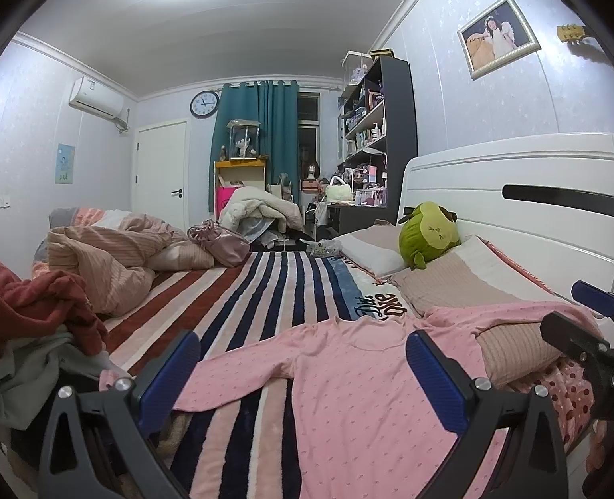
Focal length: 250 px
Point (301, 85) is how far from the camera (centimetres)?
Answer: 279 cm
Point (507, 324) nearer to the lens than point (451, 268)? Answer yes or no.
Answer: Yes
Distance of point (362, 387) from camera < 22 cm? Answer yes or no.
Answer: No
Point (214, 171) is how far from the camera (centimetres)?
Answer: 270 cm
camera to point (123, 143) distance pls
In centimetres, please.
Answer: 244 cm
Report the depth value at point (188, 218). In centimetres, please.
Answer: 297 cm
How far is it from point (123, 143) over to point (301, 85) (centimetres)?
Answer: 257 cm
